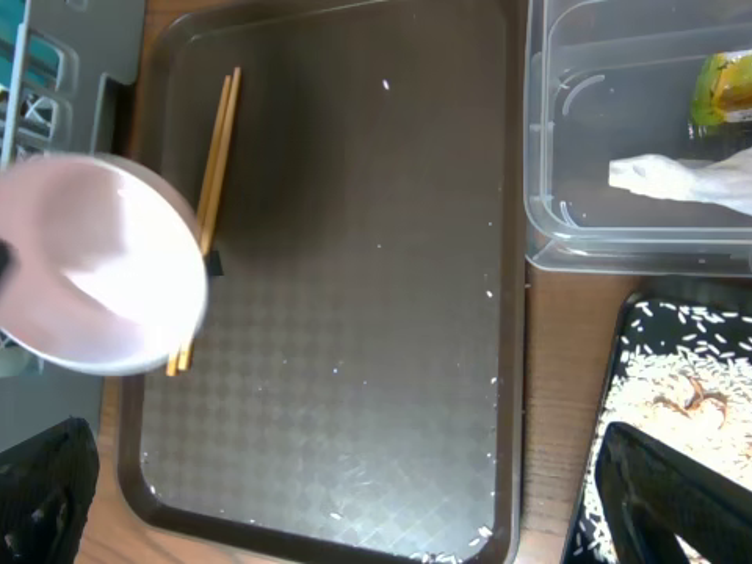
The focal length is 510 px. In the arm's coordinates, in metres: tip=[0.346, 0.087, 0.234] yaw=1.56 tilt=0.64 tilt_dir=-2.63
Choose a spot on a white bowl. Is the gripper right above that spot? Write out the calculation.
White bowl: pixel (99, 292)
Going straight down, the gripper lands at: (477, 379)
Gap right in the picture: about -0.197 m
Gap up in the picture: about 0.050 m
Picture right, in the arm's axes = (cos(yaw), sin(yaw)) = (cos(1.56), sin(1.56)) = (0.011, 1.000)
Picture up, in the arm's axes = (-sin(yaw), cos(yaw)) = (-1.000, 0.011)
Move = gap right * picture right + gap up * picture up = -0.197 * (0.011, 1.000) + 0.050 * (-1.000, 0.011) = (-0.052, -0.196) m
Goal = tip + move = (0.346, 0.087) + (-0.052, -0.196) = (0.294, -0.109) m
Length of the move = sqrt((-0.052)^2 + (-0.196)^2) = 0.203 m
Lined up (within 0.02 m)? 0.203 >= 0.02, so no
